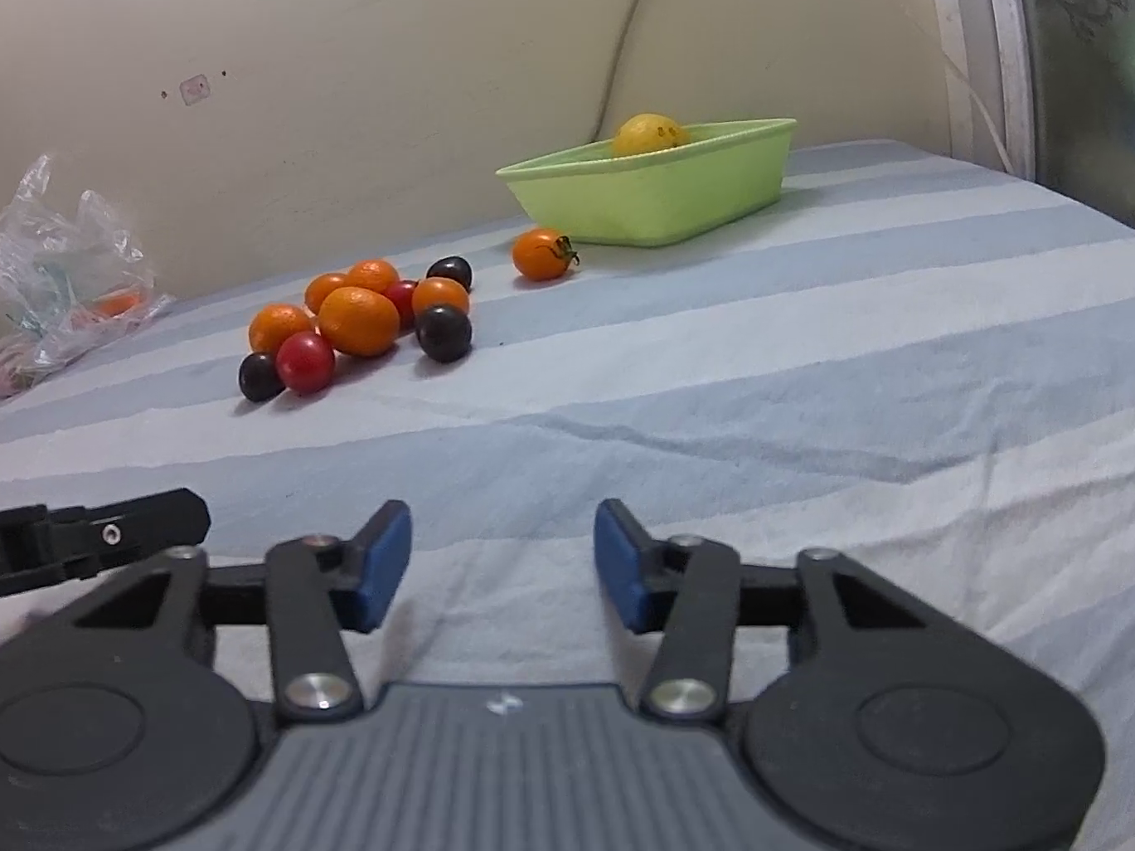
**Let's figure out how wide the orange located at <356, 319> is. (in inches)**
1.6 in.

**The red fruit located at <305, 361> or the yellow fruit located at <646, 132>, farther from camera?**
The yellow fruit.

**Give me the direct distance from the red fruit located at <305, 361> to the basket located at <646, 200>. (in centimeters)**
19.7 cm.

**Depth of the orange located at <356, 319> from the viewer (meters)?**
0.285 m.

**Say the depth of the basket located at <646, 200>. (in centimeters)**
32.3 cm.

